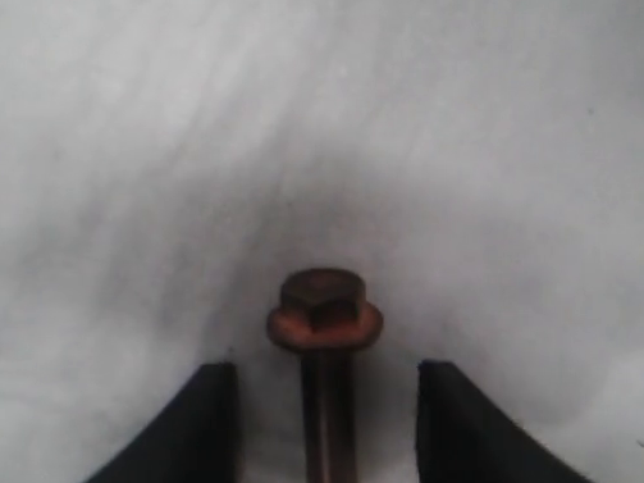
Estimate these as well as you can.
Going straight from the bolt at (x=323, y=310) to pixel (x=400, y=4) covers 56 millimetres.
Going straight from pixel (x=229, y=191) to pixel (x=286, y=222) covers 12 millimetres.
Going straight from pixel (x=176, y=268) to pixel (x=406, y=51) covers 58 millimetres.
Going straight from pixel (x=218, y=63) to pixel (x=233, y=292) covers 42 millimetres.
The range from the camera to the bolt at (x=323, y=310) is 108 millimetres.
